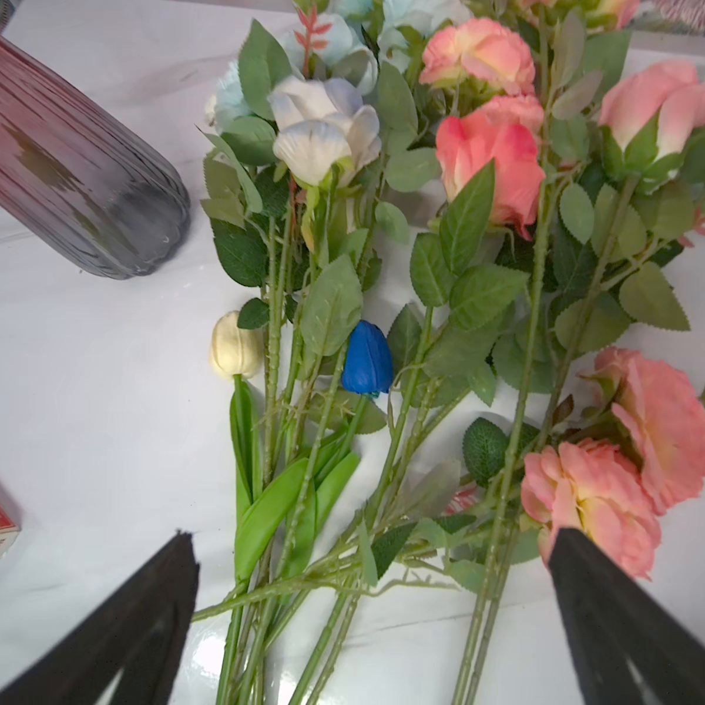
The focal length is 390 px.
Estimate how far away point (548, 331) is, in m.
0.23
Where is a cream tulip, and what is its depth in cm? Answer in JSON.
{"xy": [235, 344], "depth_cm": 26.1}
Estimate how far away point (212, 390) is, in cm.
29.2
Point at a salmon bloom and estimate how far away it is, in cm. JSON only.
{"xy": [590, 500], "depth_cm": 18.1}
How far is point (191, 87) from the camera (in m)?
0.38
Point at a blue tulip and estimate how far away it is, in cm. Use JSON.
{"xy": [368, 360], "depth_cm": 24.2}
